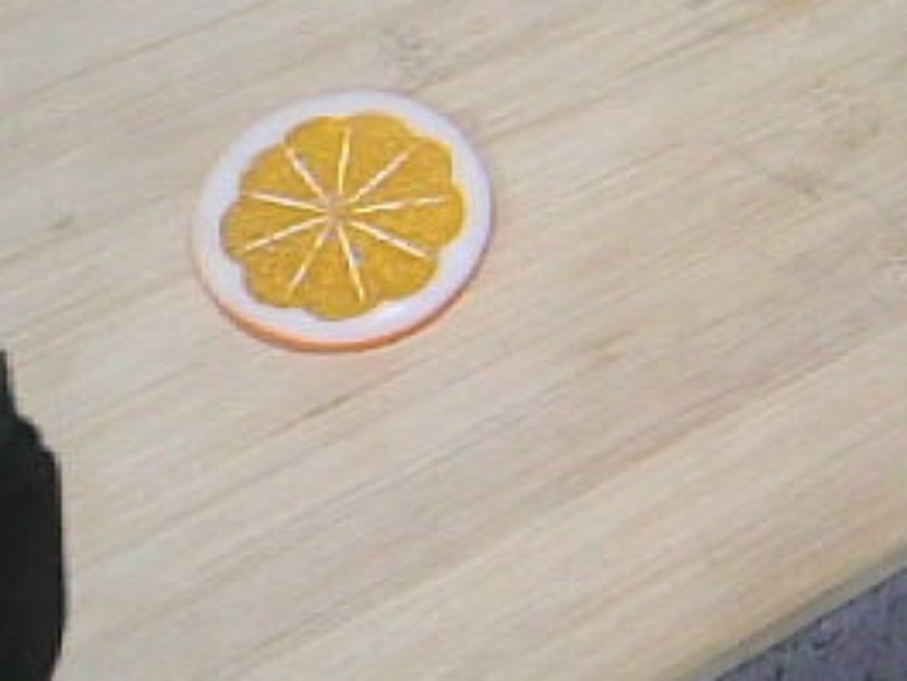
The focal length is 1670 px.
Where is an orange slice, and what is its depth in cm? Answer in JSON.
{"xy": [340, 217], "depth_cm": 32.4}
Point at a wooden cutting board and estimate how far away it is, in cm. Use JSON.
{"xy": [850, 251], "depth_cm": 32.7}
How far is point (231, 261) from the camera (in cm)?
31.6
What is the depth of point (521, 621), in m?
0.283
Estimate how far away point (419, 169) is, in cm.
33.1
